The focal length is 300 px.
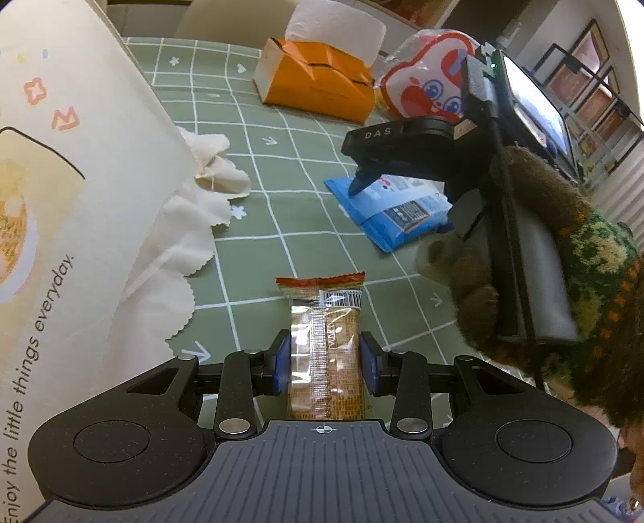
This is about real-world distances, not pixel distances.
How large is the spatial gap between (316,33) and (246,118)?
0.488 ft

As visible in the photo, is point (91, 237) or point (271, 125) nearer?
point (91, 237)

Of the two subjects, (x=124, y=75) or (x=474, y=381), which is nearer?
(x=474, y=381)

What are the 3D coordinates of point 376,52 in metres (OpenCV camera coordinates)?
(0.075, -0.300, 0.344)

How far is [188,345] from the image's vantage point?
5.95 inches

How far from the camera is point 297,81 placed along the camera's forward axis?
309 mm

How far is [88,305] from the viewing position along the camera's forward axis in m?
0.106

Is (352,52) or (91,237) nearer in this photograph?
(91,237)

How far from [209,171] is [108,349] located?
15.1 centimetres

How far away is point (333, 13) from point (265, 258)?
1.069ft

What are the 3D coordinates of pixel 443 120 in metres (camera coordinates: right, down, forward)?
(0.079, -0.094, 0.170)

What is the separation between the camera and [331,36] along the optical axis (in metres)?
0.303

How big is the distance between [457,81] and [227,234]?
17.59 inches

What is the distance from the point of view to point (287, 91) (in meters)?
0.318

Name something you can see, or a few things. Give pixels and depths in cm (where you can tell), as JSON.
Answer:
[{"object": "green checked tablecloth", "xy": [282, 169], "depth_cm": 26.8}, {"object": "tall cream paper bag", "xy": [73, 201], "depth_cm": 9.7}, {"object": "knitted sleeve", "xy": [596, 258]}, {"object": "scalloped white cloth", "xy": [173, 241], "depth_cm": 17.1}, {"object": "brown snack bar", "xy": [324, 318], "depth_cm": 14.6}]

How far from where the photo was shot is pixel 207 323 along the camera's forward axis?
0.163 m

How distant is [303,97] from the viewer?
0.333 metres

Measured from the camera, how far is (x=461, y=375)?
0.081 meters
